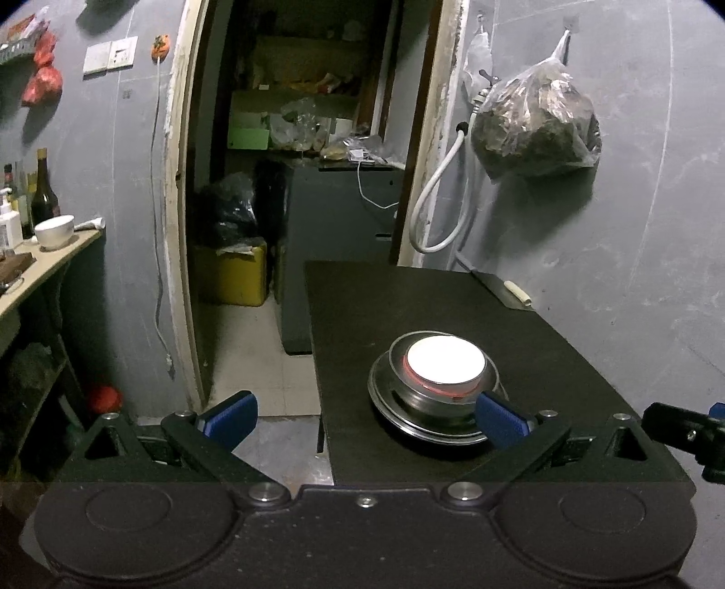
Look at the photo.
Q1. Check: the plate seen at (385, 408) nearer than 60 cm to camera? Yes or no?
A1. yes

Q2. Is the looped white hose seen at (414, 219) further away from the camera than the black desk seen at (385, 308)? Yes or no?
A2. yes

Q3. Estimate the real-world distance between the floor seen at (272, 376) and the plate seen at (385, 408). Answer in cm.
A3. roughly 120.6 cm

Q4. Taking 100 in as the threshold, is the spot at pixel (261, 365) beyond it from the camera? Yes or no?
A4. no

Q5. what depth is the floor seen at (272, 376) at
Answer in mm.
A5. roughly 1433 mm

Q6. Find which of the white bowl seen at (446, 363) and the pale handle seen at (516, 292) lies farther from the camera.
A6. the pale handle

